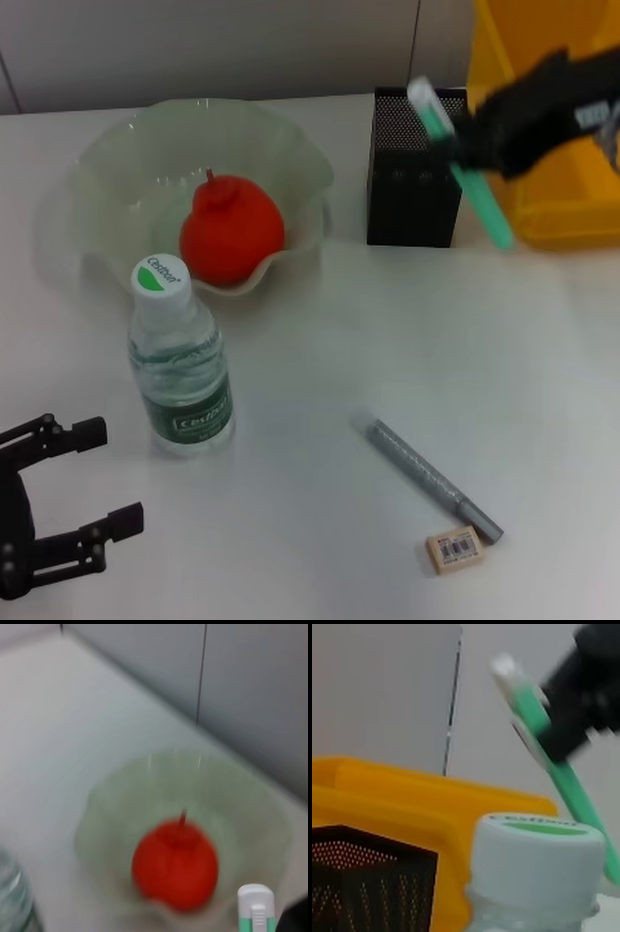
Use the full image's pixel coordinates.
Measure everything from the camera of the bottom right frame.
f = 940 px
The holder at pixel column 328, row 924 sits 44.3 centimeters from the camera.
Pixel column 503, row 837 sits 21.3 centimeters from the camera.
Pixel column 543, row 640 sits 91.7 centimeters from the camera.
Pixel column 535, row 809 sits 64.7 centimeters from the camera.
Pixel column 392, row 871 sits 46.2 centimeters from the camera.
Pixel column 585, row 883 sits 21.4 centimeters from the camera.
